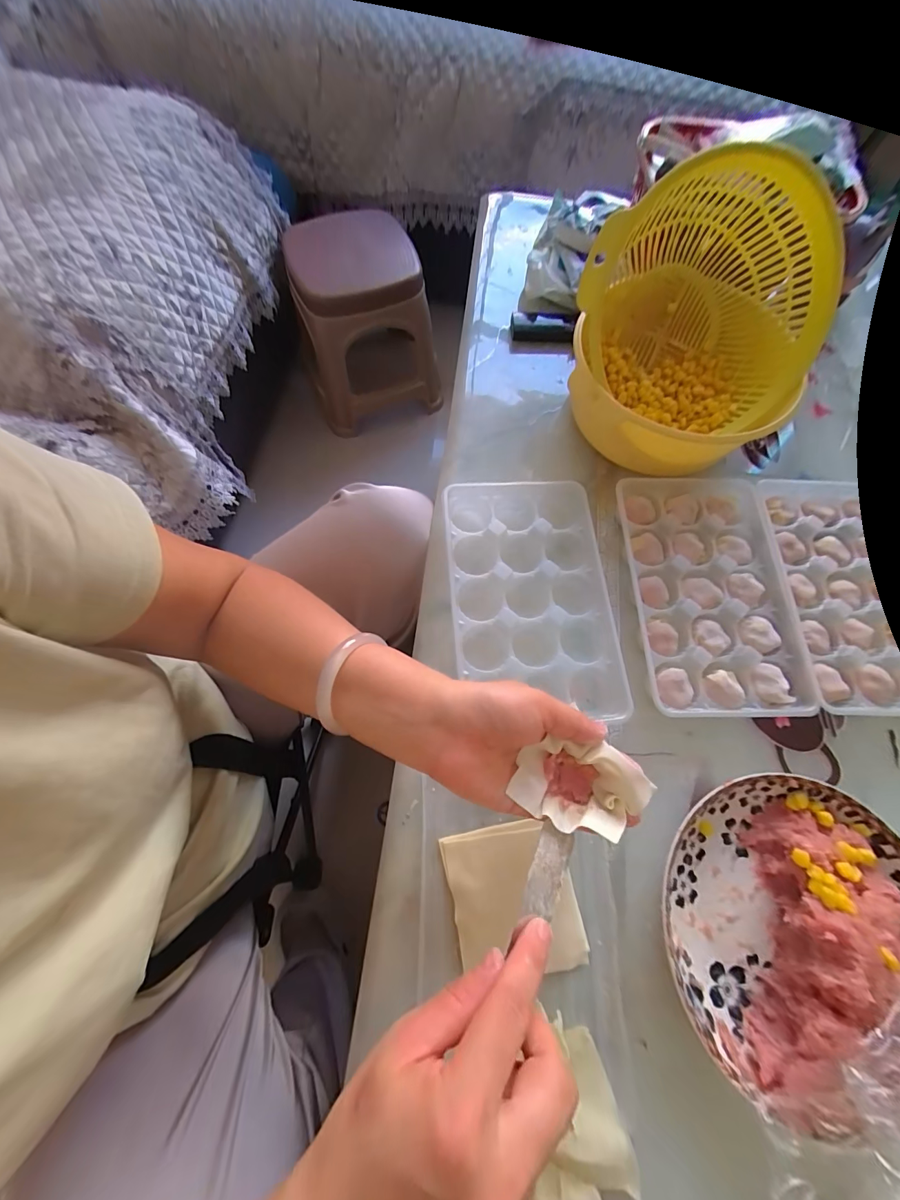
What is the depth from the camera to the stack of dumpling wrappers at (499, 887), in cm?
28.2
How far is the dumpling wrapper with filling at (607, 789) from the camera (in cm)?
24.4
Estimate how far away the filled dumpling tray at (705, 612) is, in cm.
36.5
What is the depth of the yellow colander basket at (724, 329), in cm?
37.1
